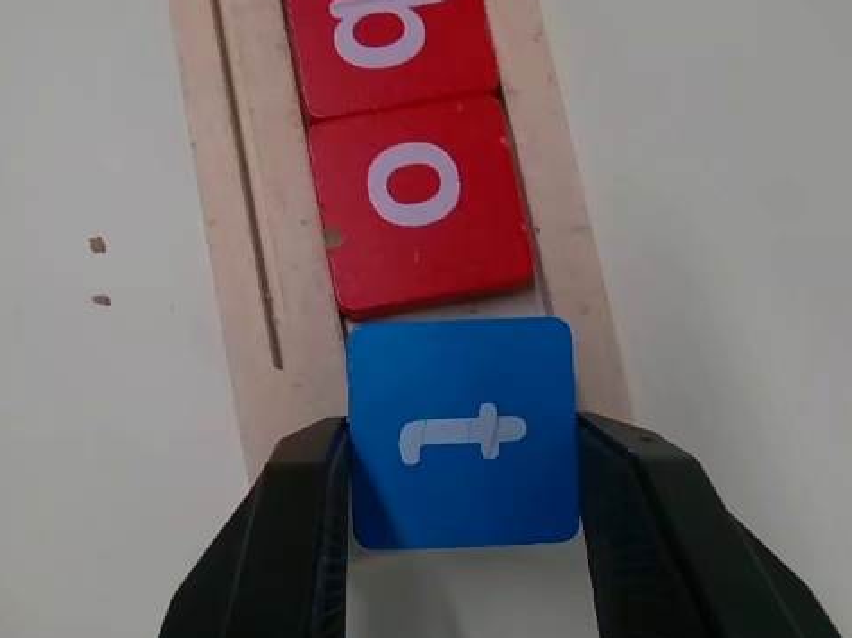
Question: How far should the jaws open to grab the blue square tile located at x=463, y=422 (cm)?
Answer: approximately 3.0 cm

Question: how far away is the red square tile located at x=420, y=201 from the camera in this shot
Report lengths in cm.
Answer: approximately 11.9 cm

Question: the red square tile located at x=420, y=201 how wide
Report lengths in cm.
Answer: approximately 3.3 cm

